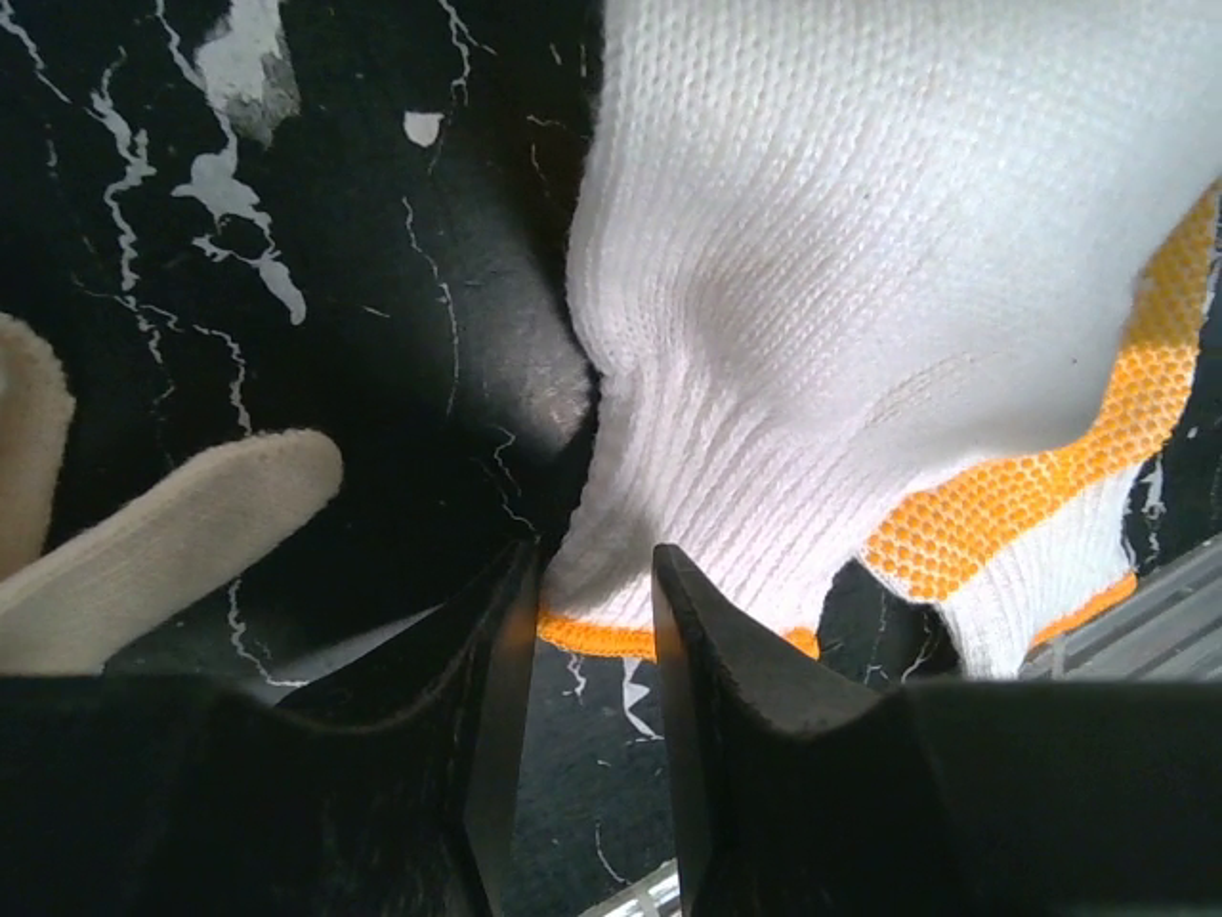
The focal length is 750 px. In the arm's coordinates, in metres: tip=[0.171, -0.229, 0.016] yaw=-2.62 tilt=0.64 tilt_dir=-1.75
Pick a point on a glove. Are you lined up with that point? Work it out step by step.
Glove: pixel (871, 220)
Where the gripper would land if lowered vertically: (592, 559)
Offset right in the image: about 0.028 m
Offset up in the image: about 0.066 m
Image right, in the arm's axes = (cos(yaw), sin(yaw)) = (cos(-2.62), sin(-2.62)) = (-0.867, -0.498)
Image up, in the arm's axes = (-sin(yaw), cos(yaw)) = (0.498, -0.867)
Move = offset right * image right + offset up * image up = 0.028 * (-0.867, -0.498) + 0.066 * (0.498, -0.867) = (0.009, -0.071) m
Target = tip + move = (0.171, -0.229) + (0.009, -0.071) = (0.180, -0.300) m
Distance to move = sqrt(0.009^2 + (-0.071)^2) = 0.072 m
Lined up (within 0.02 m)? 0.072 >= 0.02, so no
